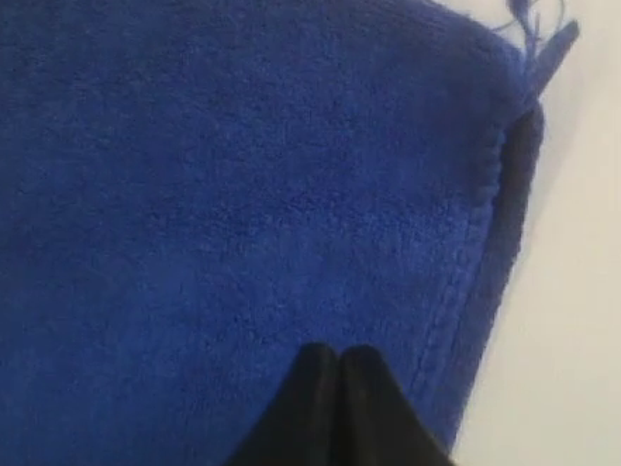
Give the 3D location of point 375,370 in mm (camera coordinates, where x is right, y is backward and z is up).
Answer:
(10, -105, -21)

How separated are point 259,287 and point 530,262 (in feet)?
0.202

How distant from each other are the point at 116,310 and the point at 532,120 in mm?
106

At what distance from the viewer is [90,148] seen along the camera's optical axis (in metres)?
0.172

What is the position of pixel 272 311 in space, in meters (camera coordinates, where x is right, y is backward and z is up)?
(-0.009, -0.161, -0.018)

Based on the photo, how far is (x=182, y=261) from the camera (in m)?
0.165

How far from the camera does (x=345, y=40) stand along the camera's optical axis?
16.3 cm

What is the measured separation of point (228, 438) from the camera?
161 millimetres

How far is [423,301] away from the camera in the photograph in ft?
0.512

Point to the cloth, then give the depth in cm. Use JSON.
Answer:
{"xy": [171, 161], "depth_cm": 16.9}

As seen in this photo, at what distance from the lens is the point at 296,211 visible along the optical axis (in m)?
0.163

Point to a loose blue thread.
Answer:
[528,6]

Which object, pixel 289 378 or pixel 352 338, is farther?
pixel 352 338

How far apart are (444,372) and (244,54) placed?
0.088m

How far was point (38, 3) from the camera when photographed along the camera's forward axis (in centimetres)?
17.8

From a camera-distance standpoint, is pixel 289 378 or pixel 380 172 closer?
pixel 289 378

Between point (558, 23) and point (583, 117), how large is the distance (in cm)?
2.2

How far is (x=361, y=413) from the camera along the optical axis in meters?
0.093
